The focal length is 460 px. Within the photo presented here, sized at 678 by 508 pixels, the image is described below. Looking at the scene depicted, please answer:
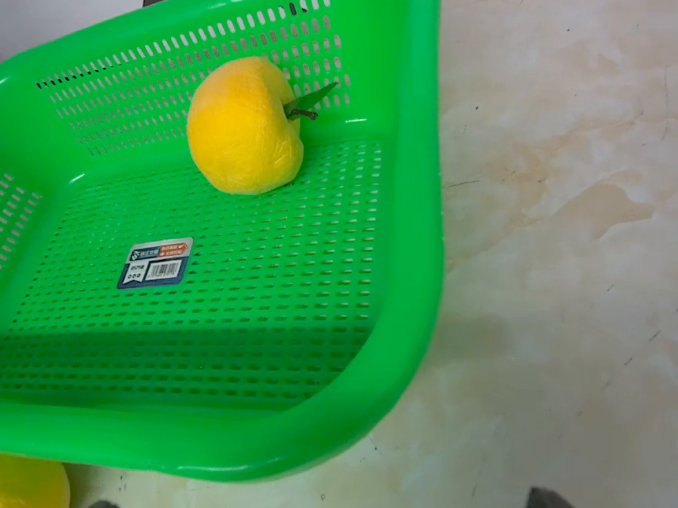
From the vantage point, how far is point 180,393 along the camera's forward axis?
0.261 metres

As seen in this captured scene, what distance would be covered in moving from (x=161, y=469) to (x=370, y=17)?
245 millimetres

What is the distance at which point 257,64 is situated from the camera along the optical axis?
286mm

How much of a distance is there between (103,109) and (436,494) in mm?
339

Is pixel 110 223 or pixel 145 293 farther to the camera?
pixel 110 223

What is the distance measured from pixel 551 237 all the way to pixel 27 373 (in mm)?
336

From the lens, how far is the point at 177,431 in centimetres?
14.3

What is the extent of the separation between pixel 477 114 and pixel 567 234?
101mm

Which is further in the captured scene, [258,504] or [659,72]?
[659,72]

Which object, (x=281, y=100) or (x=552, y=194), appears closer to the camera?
(x=552, y=194)

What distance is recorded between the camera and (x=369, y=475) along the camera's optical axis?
0.690 ft

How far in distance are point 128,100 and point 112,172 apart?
0.224 feet

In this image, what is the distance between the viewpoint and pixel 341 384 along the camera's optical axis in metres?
0.133

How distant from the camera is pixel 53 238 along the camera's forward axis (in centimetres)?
37.3

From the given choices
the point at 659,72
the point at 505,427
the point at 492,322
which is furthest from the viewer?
the point at 659,72

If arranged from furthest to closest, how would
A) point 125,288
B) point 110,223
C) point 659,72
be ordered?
point 110,223
point 125,288
point 659,72

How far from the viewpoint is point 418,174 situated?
0.163m

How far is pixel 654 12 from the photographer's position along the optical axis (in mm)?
301

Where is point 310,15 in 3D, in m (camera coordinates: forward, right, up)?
(0.287, -0.018, 0.136)

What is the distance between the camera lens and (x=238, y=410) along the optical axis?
0.806 feet

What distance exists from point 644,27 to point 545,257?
16.8 centimetres

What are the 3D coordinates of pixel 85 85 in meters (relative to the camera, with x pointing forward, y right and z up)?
(0.344, -0.190, 0.118)

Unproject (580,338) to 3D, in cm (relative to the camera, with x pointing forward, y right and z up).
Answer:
(21.2, 10.8, -3.5)
